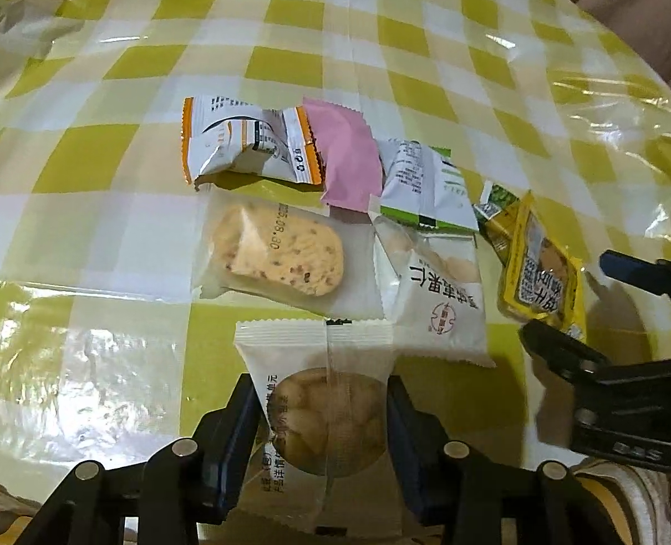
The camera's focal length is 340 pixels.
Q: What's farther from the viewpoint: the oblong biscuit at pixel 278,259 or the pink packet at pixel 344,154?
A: The pink packet
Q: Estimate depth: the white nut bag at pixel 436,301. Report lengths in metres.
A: Approximately 0.127 metres
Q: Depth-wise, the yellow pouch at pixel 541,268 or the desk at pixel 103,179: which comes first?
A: The desk
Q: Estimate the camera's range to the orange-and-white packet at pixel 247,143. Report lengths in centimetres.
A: Approximately 14.2 centimetres
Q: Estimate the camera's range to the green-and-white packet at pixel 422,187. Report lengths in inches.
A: Approximately 6.4 inches
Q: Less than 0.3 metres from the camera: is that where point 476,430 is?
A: Yes
